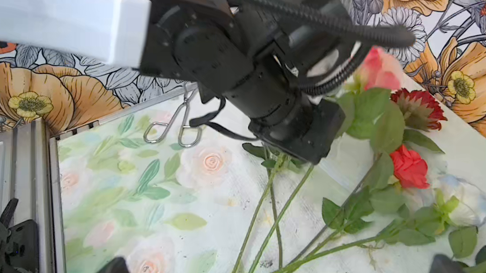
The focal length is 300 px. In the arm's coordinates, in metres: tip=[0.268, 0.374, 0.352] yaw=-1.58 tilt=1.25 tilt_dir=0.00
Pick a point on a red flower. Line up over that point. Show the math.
Red flower: pixel (411, 168)
Spot straight below the gripper: below the picture
Gap right in the picture ≈ 0.205 m
Gap up in the picture ≈ 0.229 m
Picture right, in the arm's axes = (cos(yaw), sin(yaw)) = (cos(-1.58), sin(-1.58)) = (-0.009, -1.000)
Picture up, in the arm's axes = (-sin(yaw), cos(yaw)) = (1.000, -0.009)
Move = gap right * picture right + gap up * picture up = 0.205 * (-0.009, -1.000) + 0.229 * (1.000, -0.009) = (0.227, -0.207) m
Goal = tip + move = (0.268, 0.374) + (0.227, -0.207) = (0.495, 0.167) m
Distance to move = sqrt(0.227^2 + (-0.207)^2) = 0.307 m
Lined up already (within 0.02 m)? 0.307 >= 0.02, so no
